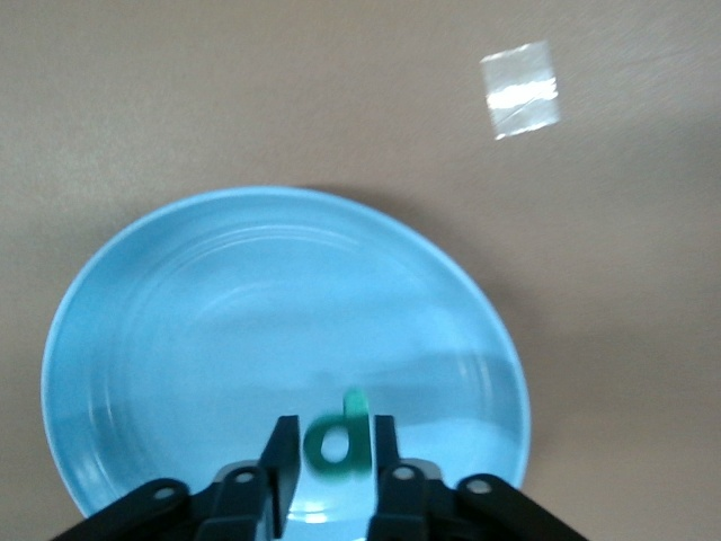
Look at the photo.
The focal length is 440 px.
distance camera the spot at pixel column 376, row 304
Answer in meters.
The depth is 0.179 m.

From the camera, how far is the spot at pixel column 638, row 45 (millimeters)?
I'd say 156 mm.

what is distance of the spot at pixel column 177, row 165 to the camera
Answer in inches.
It's about 7.0 in away.

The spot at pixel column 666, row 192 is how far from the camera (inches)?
Close to 6.6 in.

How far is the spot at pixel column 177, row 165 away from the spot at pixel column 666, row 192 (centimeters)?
Approximately 19.4 cm.

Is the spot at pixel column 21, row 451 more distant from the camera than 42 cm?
No.

